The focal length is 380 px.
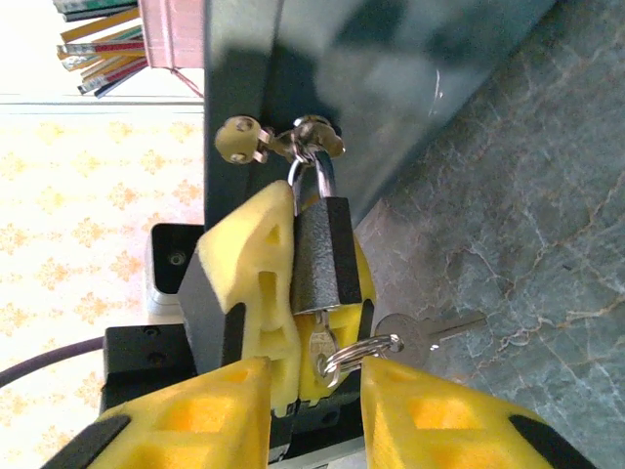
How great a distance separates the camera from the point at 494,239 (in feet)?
0.42

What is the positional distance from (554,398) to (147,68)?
375mm

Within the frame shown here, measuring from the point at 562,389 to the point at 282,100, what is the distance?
0.375 feet

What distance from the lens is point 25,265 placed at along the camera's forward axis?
0.68 meters

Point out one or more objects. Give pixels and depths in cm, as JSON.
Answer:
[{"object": "blue tin", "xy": [410, 88], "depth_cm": 11.5}, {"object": "padlock", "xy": [322, 256], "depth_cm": 10.4}, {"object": "key", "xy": [319, 350], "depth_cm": 11.4}]

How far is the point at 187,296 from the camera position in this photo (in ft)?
0.43

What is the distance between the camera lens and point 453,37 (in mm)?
101

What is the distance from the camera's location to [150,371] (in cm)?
13.8

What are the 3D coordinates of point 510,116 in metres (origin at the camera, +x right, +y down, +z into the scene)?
(0.059, -0.035, 0.116)

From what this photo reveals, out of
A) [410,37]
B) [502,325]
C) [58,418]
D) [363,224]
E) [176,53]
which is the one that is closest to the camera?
[410,37]

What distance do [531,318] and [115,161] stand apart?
2.701ft

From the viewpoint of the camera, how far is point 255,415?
7.2 centimetres

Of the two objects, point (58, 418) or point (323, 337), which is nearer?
point (323, 337)

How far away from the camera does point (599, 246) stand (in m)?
0.09

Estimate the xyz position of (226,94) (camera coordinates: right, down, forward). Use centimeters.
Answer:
(-2.4, -3.6, 9.9)

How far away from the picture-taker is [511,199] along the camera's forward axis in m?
0.12

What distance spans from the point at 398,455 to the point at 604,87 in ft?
0.31

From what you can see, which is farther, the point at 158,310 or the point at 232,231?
the point at 158,310
